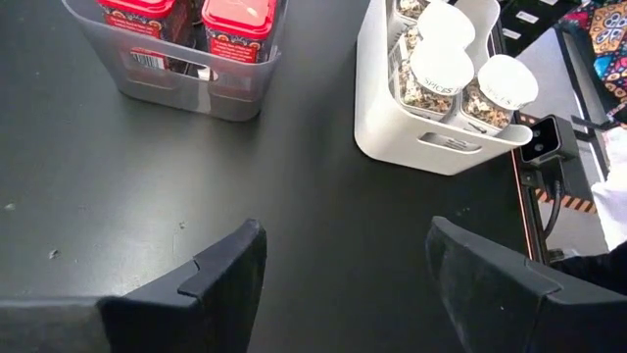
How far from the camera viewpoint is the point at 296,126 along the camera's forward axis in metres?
0.303

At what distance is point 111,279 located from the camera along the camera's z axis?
211mm

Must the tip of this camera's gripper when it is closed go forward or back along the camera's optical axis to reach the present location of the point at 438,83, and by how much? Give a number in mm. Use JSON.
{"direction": "forward", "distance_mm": 113}

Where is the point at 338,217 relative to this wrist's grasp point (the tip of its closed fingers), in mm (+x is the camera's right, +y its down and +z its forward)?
(9, 13, 168)

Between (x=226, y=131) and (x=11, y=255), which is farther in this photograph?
(x=226, y=131)

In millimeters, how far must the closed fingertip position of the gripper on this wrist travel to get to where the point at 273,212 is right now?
160

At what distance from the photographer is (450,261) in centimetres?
8.9

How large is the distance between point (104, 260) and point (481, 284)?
0.764 feet

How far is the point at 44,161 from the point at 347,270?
9.53 inches

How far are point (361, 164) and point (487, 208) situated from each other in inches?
5.69

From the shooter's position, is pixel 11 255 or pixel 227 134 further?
pixel 227 134

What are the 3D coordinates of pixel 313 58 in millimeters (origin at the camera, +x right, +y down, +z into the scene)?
(-4, -132, 344)

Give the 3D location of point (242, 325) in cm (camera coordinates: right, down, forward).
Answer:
(-1.9, 3.7, 8.0)

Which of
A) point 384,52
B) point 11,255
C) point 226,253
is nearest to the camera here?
point 226,253

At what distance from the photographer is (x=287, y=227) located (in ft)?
0.856

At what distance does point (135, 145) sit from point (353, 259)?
0.199 meters

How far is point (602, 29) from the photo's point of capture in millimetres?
2069

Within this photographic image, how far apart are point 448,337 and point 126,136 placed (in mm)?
311

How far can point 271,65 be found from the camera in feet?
0.738

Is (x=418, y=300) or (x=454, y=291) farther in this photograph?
(x=418, y=300)

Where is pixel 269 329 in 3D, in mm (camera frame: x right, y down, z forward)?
(-33, 108, 227)

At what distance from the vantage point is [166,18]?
213 mm

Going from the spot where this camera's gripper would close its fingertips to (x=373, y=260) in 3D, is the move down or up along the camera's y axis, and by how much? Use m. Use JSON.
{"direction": "down", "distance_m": 0.050}

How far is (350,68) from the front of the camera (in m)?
0.354

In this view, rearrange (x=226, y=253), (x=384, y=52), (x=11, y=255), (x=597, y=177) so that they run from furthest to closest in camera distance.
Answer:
(x=597, y=177), (x=384, y=52), (x=11, y=255), (x=226, y=253)

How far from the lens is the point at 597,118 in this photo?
1.950 meters

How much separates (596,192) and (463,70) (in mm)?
2096
